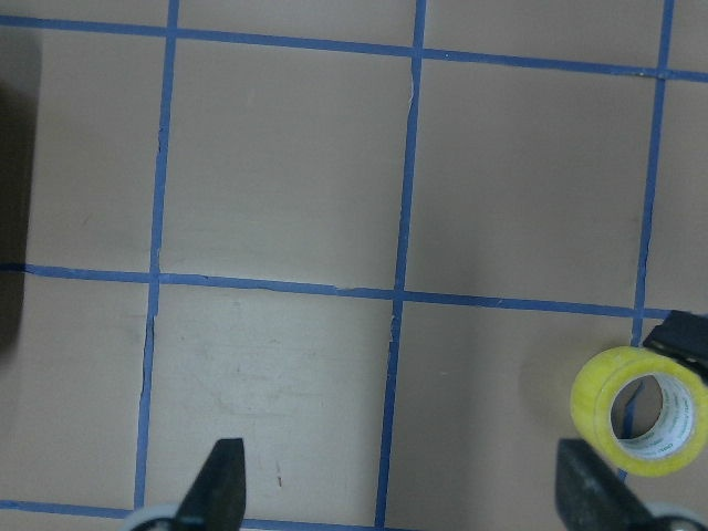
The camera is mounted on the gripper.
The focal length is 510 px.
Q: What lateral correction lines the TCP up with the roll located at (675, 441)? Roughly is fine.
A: right: 29 cm
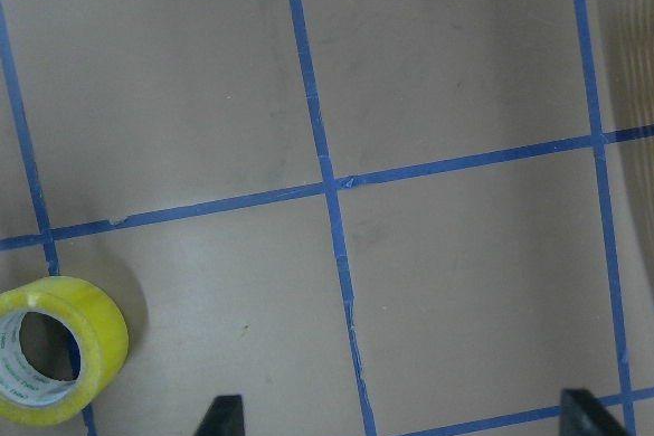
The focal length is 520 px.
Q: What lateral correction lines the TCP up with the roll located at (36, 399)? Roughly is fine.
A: left: 28 cm
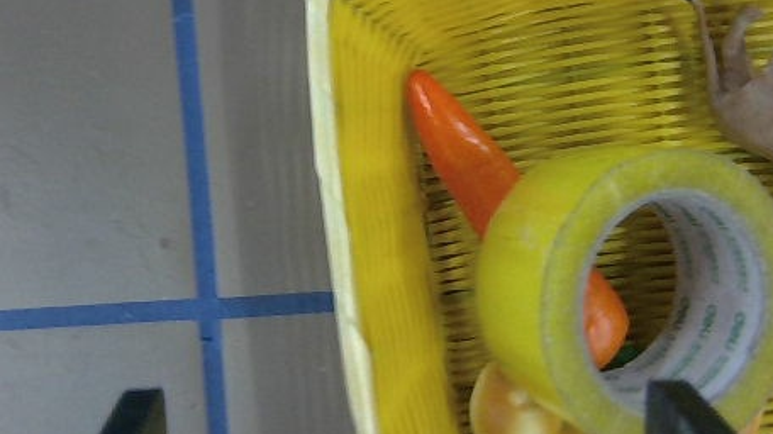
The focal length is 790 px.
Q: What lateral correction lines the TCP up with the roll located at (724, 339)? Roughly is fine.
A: right: 14 cm
